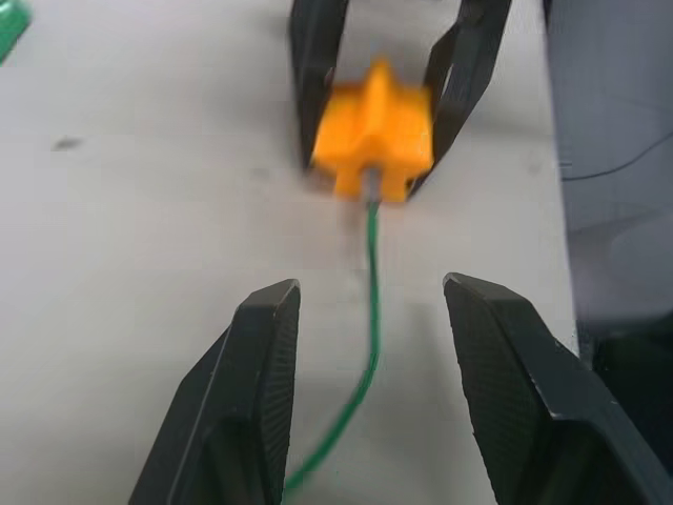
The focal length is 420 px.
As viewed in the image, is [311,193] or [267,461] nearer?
[267,461]

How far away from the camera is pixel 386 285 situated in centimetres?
12.0

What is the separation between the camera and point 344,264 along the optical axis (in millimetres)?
122

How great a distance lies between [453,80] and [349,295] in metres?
0.069

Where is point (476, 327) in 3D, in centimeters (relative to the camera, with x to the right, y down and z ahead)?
(2.7, 1.5, 7.8)

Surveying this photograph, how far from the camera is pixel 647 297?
0.958 ft

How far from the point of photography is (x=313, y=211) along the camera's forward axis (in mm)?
130

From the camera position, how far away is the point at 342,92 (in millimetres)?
127

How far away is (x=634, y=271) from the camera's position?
29.8 centimetres

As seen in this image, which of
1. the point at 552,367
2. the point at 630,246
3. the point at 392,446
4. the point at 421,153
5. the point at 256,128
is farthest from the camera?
the point at 630,246

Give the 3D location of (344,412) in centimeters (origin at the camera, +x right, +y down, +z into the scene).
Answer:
(0.2, 3.9, 9.8)

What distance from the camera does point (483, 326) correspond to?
0.075 metres

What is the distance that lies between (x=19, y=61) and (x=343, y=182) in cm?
12.9

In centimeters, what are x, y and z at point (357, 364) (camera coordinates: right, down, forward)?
(0.5, 2.9, 10.5)

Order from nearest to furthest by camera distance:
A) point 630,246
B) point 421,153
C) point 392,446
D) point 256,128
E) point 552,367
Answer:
1. point 552,367
2. point 392,446
3. point 421,153
4. point 256,128
5. point 630,246

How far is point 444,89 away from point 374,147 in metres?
0.029

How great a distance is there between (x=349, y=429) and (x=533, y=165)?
0.116 meters

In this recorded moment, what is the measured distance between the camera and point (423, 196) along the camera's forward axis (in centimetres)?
13.8

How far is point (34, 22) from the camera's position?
0.521ft

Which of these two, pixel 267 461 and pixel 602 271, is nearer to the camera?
pixel 267 461

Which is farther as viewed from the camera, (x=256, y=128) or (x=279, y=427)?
(x=256, y=128)

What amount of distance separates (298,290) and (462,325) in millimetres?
36

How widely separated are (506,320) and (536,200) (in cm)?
9.1
